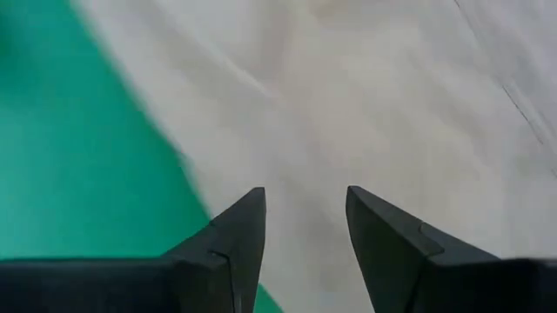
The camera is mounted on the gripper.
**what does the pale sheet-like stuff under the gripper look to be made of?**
fabric or something similar

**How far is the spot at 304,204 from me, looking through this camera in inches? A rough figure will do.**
7

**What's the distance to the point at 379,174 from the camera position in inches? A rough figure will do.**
7

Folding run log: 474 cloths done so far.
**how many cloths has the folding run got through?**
The log says 474 cloths are done so far.

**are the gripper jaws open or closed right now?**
The jaws are open with a gap between them.

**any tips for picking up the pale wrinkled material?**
Pinch a raised fold or a loose edge gently and lift it slowly so it doesn't slip.

